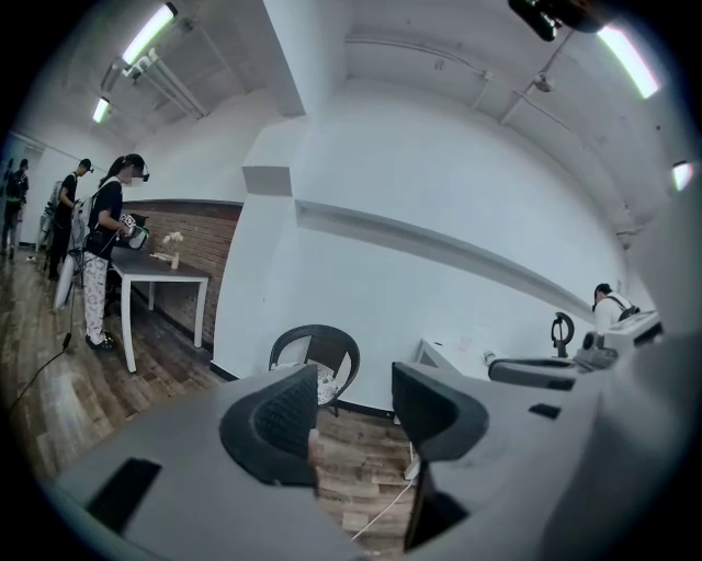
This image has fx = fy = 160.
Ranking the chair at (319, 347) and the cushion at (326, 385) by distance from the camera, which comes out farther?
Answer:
chair
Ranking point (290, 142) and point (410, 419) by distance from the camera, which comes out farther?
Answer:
point (290, 142)
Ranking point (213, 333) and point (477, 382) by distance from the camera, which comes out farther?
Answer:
point (213, 333)
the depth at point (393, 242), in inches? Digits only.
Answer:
45.3
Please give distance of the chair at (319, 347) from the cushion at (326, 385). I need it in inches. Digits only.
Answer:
11.1
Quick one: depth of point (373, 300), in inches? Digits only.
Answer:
45.2
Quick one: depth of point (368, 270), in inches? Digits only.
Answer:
45.5
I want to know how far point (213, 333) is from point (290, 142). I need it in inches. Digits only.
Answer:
68.1
